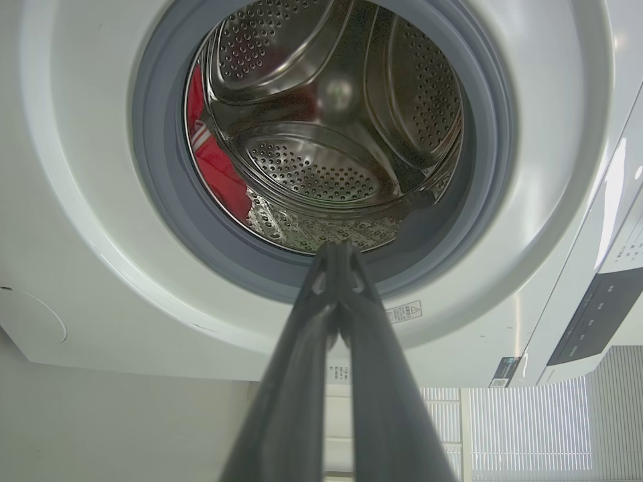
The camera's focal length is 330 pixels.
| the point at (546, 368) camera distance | 16 inches |
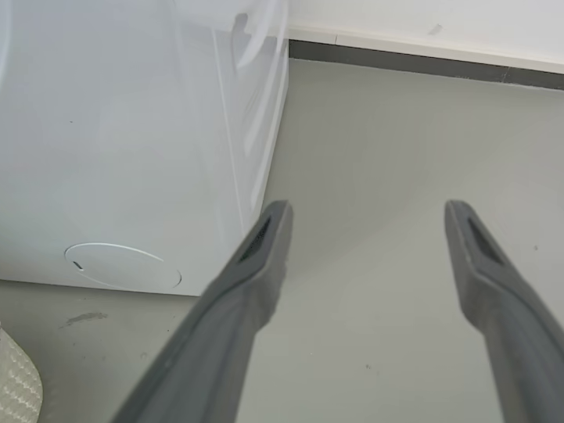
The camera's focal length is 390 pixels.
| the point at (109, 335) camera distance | 20 inches |
